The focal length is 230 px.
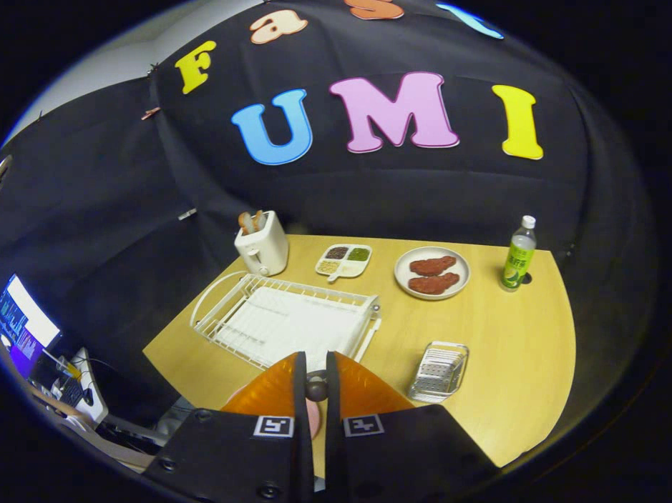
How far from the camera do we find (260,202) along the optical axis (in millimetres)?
961

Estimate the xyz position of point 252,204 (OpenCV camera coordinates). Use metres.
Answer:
(-0.370, -0.244, 0.984)

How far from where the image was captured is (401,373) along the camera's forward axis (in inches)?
14.61

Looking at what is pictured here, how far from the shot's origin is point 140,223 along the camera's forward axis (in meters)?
0.769

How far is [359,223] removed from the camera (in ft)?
2.853

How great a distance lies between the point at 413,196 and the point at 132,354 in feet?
4.575

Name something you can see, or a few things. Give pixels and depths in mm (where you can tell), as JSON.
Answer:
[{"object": "green bottle", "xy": [519, 255], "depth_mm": 408}, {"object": "orange plate", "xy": [269, 393], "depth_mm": 85}, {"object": "white toaster", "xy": [260, 246], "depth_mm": 676}, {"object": "white wire dish rack", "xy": [283, 319]}, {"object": "spoon", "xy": [315, 389], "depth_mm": 100}, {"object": "divided condiment tray", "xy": [343, 261], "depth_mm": 715}]

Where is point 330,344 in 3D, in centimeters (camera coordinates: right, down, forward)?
(-0.9, 22.3, 45.5)

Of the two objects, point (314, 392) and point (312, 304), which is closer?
point (314, 392)

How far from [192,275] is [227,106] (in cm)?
92.7

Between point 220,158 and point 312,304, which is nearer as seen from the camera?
point 312,304

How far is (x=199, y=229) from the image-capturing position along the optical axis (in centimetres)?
105.8

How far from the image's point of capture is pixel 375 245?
77.7 centimetres

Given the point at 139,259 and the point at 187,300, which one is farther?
the point at 187,300

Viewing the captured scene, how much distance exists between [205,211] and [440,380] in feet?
3.948

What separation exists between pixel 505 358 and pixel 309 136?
0.893m

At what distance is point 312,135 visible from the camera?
0.706 metres

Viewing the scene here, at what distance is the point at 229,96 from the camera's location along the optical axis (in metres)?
0.654
